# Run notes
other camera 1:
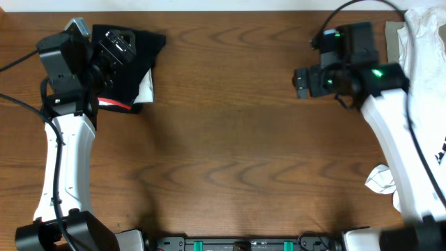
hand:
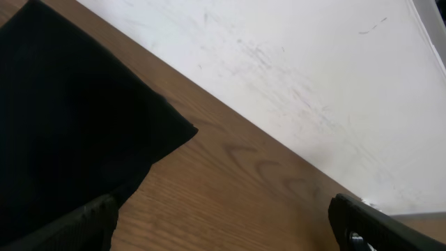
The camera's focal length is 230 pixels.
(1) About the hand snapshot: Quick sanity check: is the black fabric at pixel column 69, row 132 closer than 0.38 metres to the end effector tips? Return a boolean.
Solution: true
